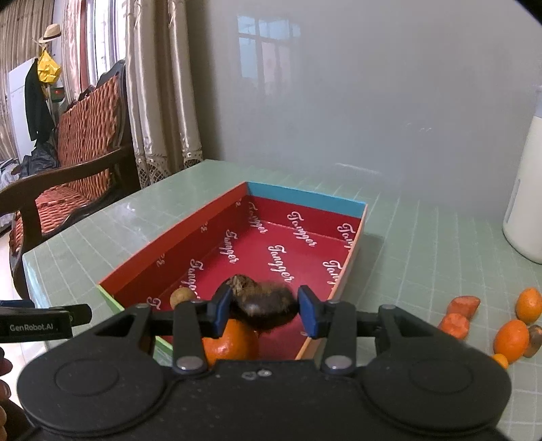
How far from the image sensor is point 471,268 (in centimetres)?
23.6

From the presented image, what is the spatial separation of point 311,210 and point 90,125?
1091mm

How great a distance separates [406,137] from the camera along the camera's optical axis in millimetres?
386

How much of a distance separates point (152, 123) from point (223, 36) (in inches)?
11.98

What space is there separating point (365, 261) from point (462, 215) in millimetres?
246

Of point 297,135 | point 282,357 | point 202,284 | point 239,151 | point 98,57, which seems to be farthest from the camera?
point 98,57

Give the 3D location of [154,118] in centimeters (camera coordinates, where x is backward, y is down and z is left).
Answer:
(-59.0, -30.7, 30.2)

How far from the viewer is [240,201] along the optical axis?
1.090 ft

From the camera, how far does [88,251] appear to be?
12.09 inches

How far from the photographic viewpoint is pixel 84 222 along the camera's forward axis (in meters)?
0.388

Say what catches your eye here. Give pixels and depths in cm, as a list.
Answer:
- shallow red-lined cardboard box (190, 244): 26.6 cm
- glossy green gridded table (423, 244): 28.6 cm

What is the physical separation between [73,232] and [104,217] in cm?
6.9

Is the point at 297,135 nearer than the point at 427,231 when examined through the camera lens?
No

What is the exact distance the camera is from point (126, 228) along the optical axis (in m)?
0.362

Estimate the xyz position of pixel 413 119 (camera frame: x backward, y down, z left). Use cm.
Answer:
(-36.2, -20.0, -26.6)

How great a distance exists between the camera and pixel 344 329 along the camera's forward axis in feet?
0.241

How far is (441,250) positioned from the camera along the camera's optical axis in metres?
0.271

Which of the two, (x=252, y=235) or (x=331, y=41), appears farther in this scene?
(x=331, y=41)
